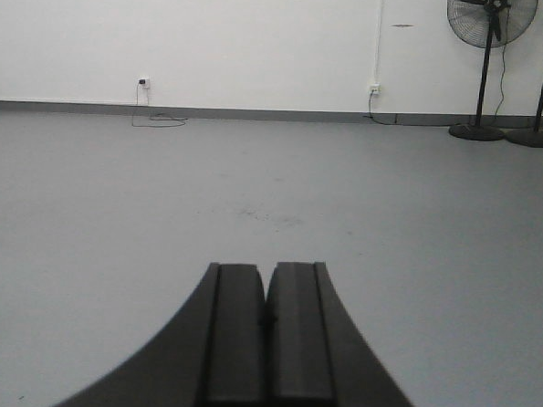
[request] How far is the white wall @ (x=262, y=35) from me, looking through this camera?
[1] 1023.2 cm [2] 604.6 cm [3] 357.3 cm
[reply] 3
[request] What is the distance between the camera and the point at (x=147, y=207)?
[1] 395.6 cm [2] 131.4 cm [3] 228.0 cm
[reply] 3
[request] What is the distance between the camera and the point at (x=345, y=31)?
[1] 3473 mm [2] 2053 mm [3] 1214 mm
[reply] 1
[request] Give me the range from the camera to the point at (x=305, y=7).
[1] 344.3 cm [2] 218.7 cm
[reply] 1
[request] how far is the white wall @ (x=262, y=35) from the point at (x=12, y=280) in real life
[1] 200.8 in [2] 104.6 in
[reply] 2
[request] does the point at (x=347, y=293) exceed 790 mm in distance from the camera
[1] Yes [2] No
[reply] 1
